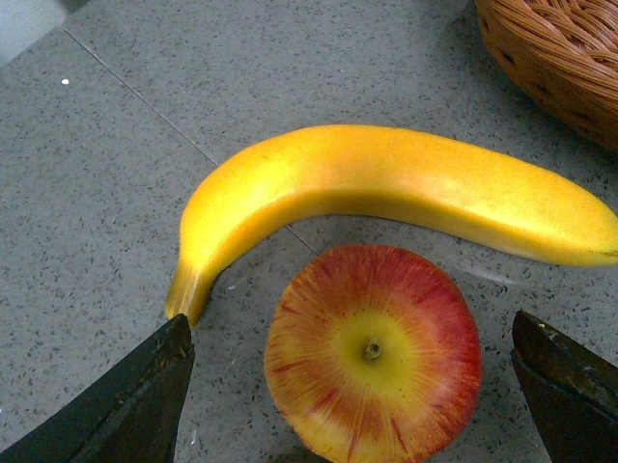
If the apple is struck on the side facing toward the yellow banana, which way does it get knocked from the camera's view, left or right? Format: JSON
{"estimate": "left"}
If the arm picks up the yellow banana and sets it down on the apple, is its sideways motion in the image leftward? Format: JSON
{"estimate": "yes"}
